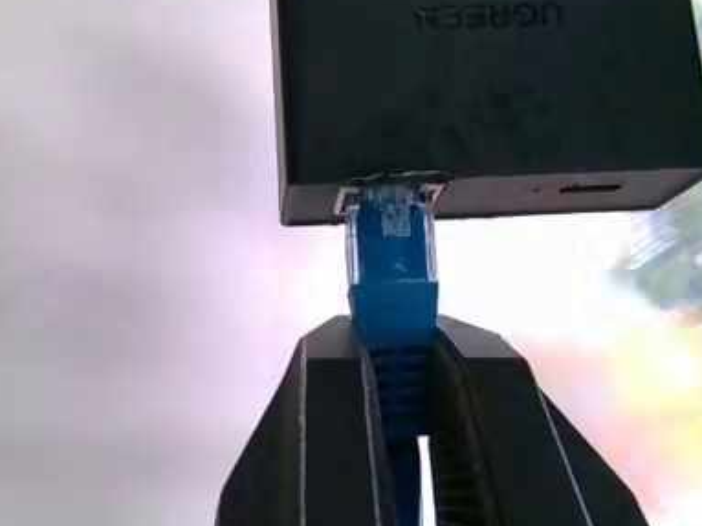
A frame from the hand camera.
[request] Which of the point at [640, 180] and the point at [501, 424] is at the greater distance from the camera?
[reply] the point at [640, 180]
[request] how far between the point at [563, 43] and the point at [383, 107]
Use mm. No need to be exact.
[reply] 23 millimetres
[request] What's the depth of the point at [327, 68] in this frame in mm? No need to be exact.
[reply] 89 millimetres
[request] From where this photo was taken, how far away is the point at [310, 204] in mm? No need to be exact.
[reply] 91 millimetres
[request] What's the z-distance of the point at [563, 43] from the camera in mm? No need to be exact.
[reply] 92 millimetres
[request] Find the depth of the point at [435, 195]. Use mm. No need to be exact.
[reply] 94 millimetres
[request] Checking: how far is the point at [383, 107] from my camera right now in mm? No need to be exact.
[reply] 89 millimetres
